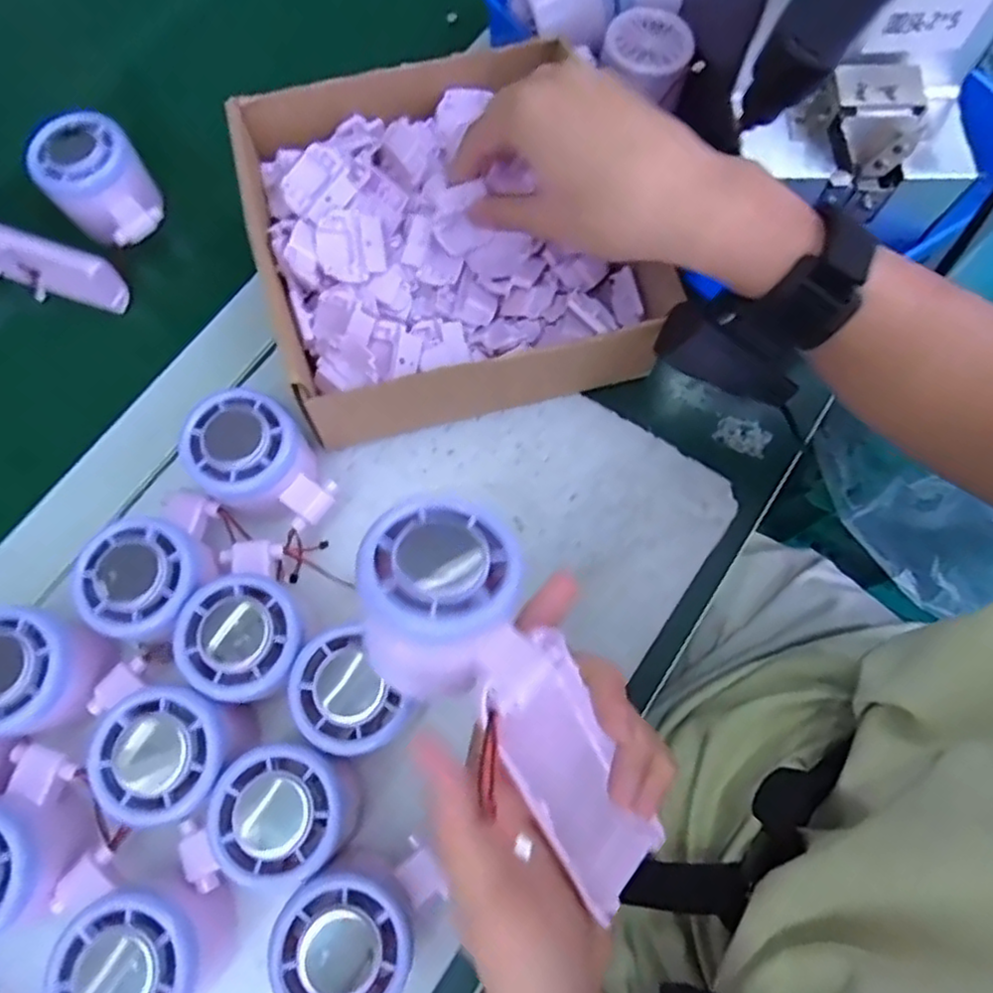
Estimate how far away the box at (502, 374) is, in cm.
38.6
